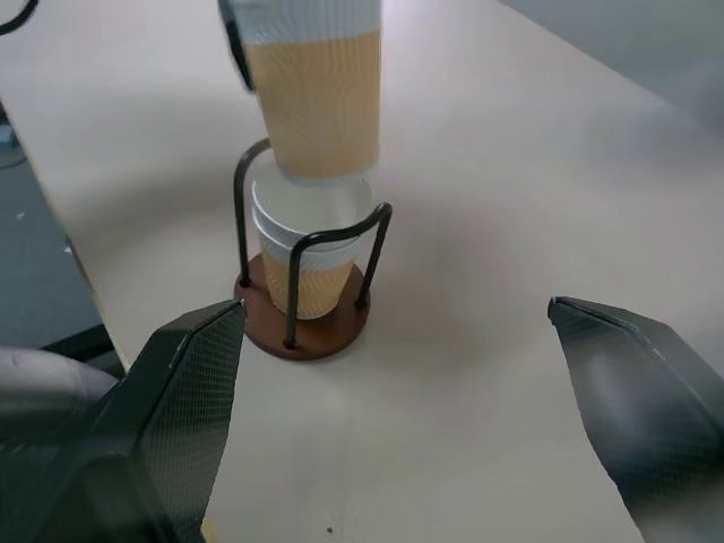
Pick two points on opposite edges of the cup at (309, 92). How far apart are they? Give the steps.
True size ~ 5.4 cm
Endpoints: (257, 92), (379, 92)
Size in the image = 379 - 257 = 122 px
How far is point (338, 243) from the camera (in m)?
0.242
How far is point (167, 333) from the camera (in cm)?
7.6
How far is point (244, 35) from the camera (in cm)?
17.4
